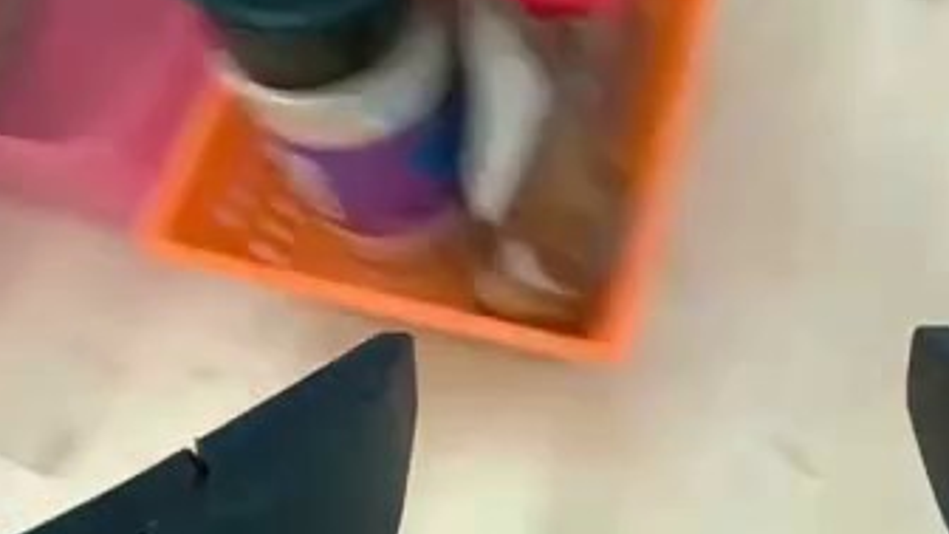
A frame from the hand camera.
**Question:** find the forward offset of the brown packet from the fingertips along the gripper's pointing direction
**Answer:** 0.085 metres

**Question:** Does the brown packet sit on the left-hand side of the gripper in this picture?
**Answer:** yes

